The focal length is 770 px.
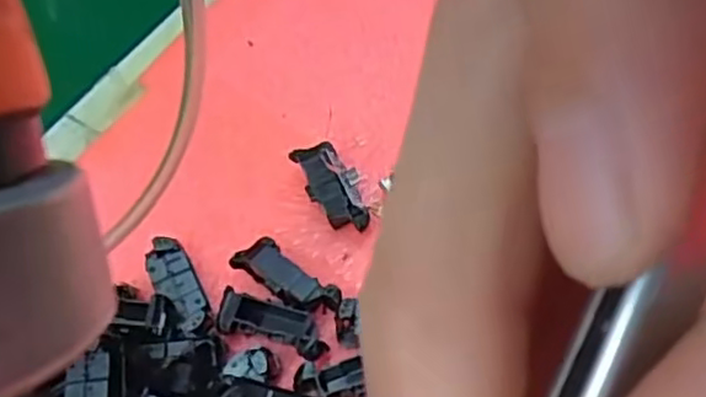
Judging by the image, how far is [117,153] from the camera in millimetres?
422

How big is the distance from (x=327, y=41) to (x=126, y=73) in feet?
0.40

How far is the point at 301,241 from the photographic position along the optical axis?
390mm

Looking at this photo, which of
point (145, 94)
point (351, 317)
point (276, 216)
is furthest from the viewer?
point (145, 94)

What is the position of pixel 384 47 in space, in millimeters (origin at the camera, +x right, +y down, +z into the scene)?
(18, -88, 446)

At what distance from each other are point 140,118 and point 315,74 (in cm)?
10.0

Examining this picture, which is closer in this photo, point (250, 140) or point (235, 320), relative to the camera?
point (235, 320)

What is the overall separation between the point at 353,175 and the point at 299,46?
10.3 cm

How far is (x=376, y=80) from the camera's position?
1.430ft

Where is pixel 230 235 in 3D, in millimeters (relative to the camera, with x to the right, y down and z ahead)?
(-62, 19, 395)

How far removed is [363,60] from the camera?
17.43 inches

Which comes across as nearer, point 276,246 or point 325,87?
point 276,246

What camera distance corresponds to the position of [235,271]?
38.2cm

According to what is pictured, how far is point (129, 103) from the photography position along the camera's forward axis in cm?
45.6

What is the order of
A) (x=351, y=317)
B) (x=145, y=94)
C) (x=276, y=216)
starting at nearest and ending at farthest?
(x=351, y=317)
(x=276, y=216)
(x=145, y=94)

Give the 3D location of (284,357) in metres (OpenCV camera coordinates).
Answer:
(-0.032, 0.074, 0.359)

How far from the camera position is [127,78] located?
0.46 metres

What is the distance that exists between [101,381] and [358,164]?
0.16m

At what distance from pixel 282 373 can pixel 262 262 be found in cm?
5.2

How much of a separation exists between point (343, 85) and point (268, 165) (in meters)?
0.06

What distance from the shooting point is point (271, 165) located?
1.357 ft

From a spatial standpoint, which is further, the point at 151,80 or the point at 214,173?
the point at 151,80

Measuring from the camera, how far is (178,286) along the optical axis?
370 mm
